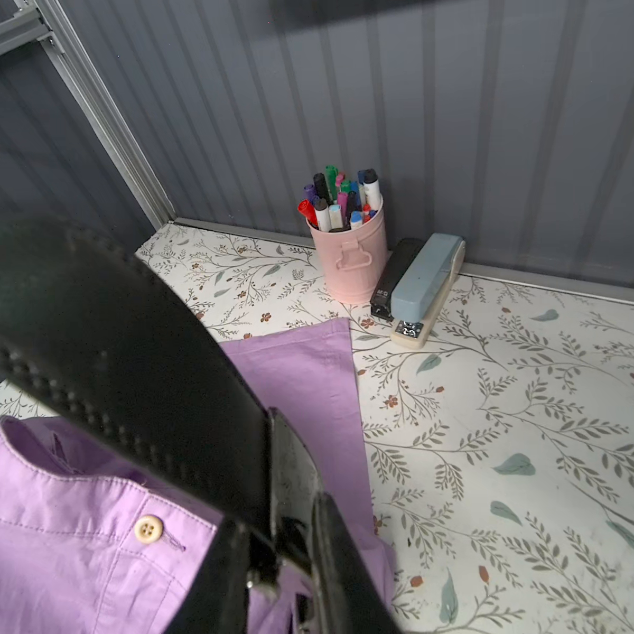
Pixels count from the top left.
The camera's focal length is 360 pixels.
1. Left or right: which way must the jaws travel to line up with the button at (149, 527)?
left
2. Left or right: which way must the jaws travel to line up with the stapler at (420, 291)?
right
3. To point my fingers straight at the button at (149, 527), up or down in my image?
down
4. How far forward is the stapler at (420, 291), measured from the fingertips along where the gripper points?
11.3 in
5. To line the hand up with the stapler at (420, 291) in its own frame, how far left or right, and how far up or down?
right 5.5 in, then down 2.5 in
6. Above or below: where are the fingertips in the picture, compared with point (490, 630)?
above
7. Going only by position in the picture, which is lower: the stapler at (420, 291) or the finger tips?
the finger tips
